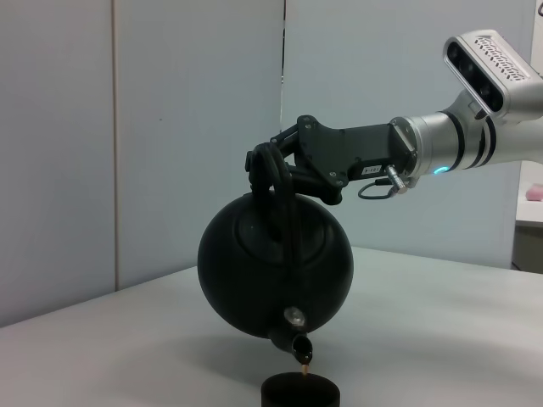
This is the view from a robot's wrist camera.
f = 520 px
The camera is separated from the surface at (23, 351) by 0.455 m.
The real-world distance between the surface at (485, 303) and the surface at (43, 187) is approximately 0.512 m.
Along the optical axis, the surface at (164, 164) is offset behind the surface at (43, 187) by 0.149 m.
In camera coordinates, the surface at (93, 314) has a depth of 0.551 m.
